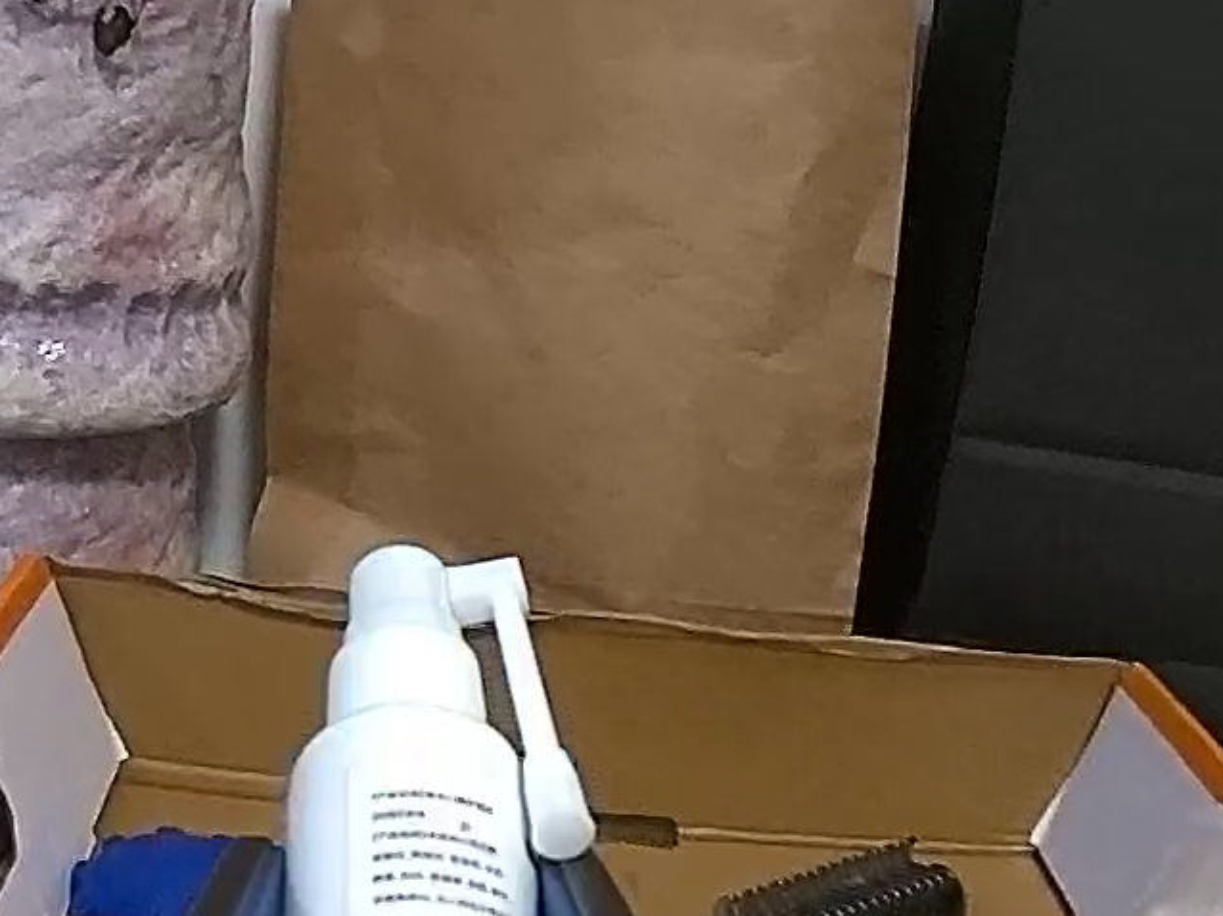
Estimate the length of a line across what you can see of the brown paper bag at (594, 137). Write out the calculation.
Physical size ≈ 20.3 cm
Endpoints: (281, 111), (902, 163)
Size in the image = √((902 - 281)² + (163 - 111)²) = 623 px
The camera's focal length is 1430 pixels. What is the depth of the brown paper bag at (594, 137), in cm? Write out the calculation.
Distance from the camera = focal length × physical size / size in the image = 1430 × 20.3 / 623 = 46.6 cm
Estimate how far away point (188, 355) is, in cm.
42.7
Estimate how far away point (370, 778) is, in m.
0.148
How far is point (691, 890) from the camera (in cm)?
39.0
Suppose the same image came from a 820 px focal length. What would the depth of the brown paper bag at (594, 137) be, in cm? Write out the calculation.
Distance from the camera = focal length × physical size / size in the image = 820 × 20.3 / 623 = 26.7 cm
